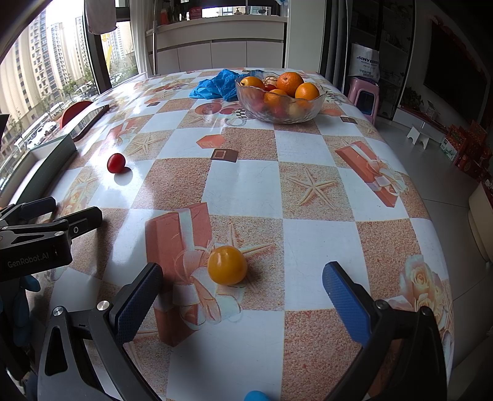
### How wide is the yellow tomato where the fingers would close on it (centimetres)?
2.3 centimetres

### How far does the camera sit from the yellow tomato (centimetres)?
9.8 centimetres

